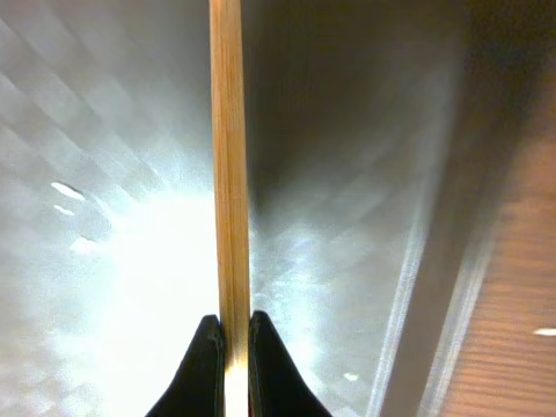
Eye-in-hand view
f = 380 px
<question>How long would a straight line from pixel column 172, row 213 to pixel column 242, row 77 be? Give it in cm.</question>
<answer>5.1</answer>
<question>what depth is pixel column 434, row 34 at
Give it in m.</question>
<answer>0.110</answer>
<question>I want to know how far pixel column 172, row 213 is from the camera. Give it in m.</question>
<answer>0.128</answer>
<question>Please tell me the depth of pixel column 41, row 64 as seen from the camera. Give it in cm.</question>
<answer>10.9</answer>
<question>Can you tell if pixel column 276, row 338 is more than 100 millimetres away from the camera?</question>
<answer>no</answer>
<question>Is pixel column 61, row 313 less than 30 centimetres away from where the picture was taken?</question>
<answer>yes</answer>
